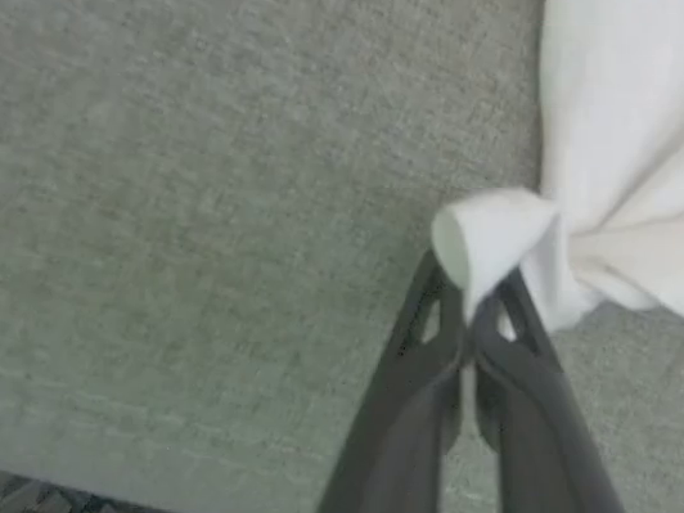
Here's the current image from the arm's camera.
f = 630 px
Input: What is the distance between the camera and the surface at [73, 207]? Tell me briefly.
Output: Somewhere near 10.4 cm.
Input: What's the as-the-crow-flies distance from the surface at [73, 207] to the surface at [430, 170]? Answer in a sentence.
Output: I'd say 5.7 cm.
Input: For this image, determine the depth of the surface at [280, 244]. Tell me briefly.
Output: About 11.0 cm from the camera.
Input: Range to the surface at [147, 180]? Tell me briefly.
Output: Estimated at 10.4 cm.
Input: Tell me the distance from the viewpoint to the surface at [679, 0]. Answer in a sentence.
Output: The surface at [679, 0] sits about 10.3 cm away.
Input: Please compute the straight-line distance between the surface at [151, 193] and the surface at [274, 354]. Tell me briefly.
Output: Estimated: 3.5 cm.
